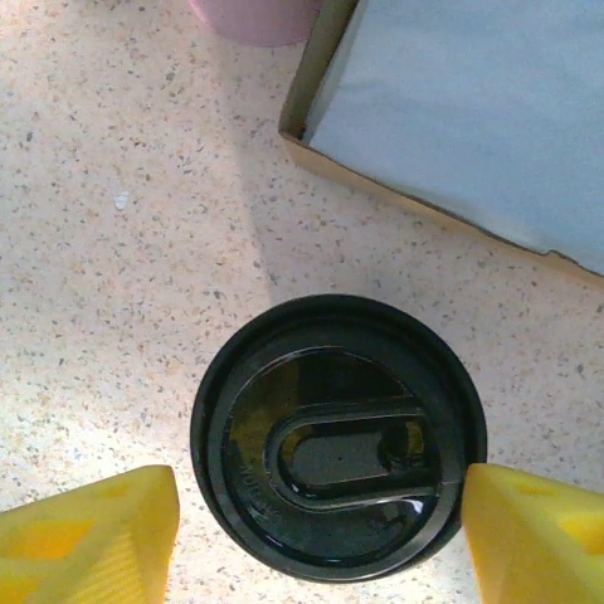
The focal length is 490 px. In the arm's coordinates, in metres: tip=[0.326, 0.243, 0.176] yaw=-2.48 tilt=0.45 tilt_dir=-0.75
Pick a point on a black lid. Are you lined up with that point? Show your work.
Black lid: pixel (336, 433)
Where the gripper would land: (331, 433)
Offset right in the image ≈ 0.001 m
Offset up in the image ≈ 0.000 m
Image right, in the arm's axes = (cos(yaw), sin(yaw)) = (cos(-2.48), sin(-2.48)) = (-0.789, -0.614)
Image up, in the arm's axes = (-sin(yaw), cos(yaw)) = (0.614, -0.789)
Move = offset right × image right + offset up × image up = 0.001 × (-0.789, -0.614) + 0.000 × (0.614, -0.789) = (-0.001, -0.001) m
Target = tip + move = (0.326, 0.243) + (-0.001, -0.001) = (0.325, 0.242) m
Distance to move = √((-0.001)² + (-0.001)²) = 0.001 m
Lined up (within 0.02 m)? 0.001 < 0.02, so yes
